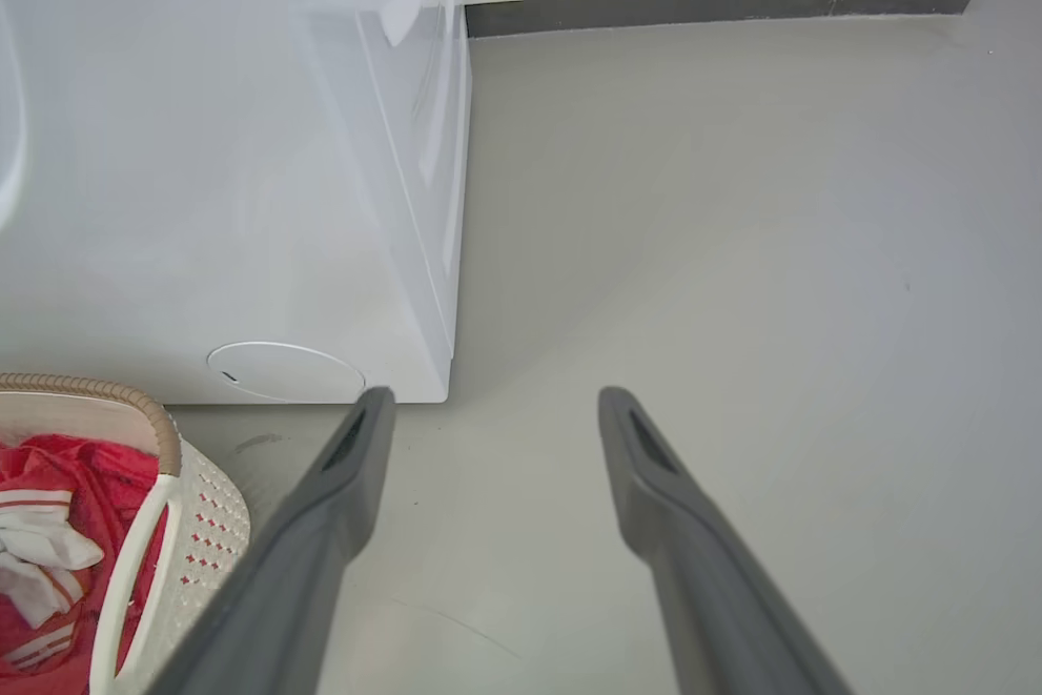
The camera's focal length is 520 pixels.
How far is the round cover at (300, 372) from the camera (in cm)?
40.4
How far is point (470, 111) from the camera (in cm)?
67.9
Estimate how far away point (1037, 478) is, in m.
0.402
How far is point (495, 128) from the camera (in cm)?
65.7
